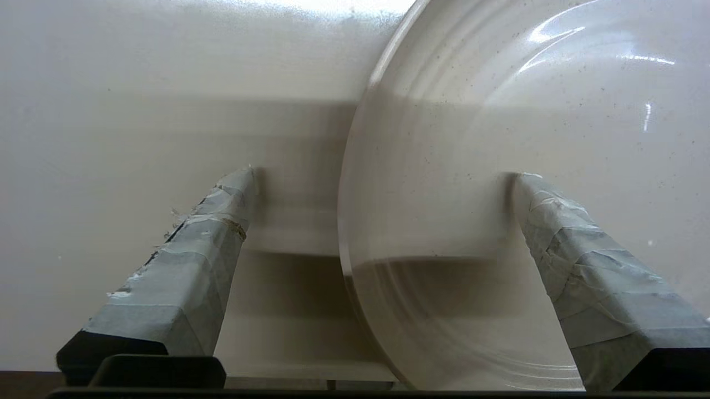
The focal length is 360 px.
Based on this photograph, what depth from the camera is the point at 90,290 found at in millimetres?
151

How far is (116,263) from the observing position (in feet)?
0.479

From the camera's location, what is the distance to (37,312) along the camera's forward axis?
15.7 centimetres

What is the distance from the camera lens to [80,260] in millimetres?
146

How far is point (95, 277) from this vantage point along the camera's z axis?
14.9 cm
